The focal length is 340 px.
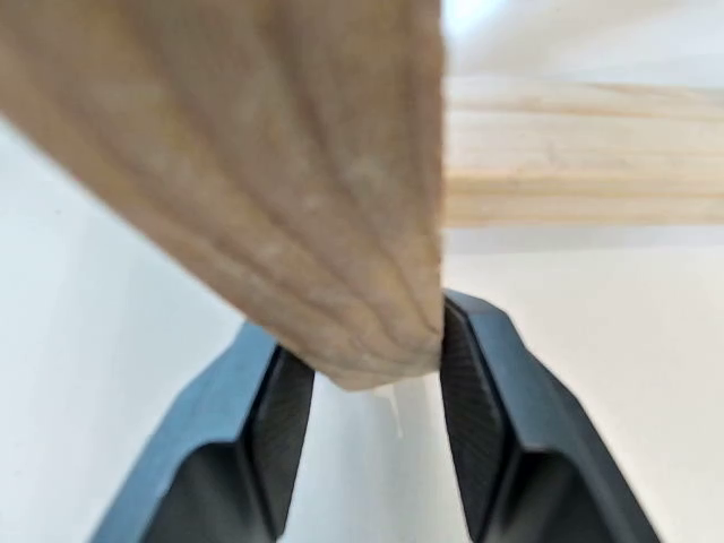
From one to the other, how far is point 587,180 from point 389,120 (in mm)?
98

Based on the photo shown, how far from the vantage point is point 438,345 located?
0.254 feet

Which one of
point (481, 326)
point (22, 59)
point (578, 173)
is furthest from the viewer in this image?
point (578, 173)

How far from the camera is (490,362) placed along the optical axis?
0.060 m

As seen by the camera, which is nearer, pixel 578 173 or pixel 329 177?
pixel 329 177

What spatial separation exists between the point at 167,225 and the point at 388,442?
0.073 metres

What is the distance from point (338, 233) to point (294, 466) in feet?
0.164

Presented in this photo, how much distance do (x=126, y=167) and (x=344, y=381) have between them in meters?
0.063

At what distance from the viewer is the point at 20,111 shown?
3.5 centimetres

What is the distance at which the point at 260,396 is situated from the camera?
2.29 inches

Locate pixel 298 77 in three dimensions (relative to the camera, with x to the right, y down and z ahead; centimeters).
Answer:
(-0.8, -2.3, 3.8)

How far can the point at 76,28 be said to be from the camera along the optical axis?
0.032 meters

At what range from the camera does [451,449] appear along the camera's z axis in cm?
7.6

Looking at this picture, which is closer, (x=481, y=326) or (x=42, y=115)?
(x=42, y=115)

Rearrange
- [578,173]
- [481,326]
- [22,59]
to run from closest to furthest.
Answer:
[22,59] < [481,326] < [578,173]

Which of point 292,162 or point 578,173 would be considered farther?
point 578,173

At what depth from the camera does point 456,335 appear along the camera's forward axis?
0.228 ft

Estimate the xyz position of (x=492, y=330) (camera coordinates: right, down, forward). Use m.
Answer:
(0.024, 0.008, 0.066)

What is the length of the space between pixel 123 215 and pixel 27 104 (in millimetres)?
14

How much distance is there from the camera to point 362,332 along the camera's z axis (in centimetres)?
6.6

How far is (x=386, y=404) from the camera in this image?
0.311 ft

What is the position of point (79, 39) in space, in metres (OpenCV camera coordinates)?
(-0.028, -0.024, 0.032)
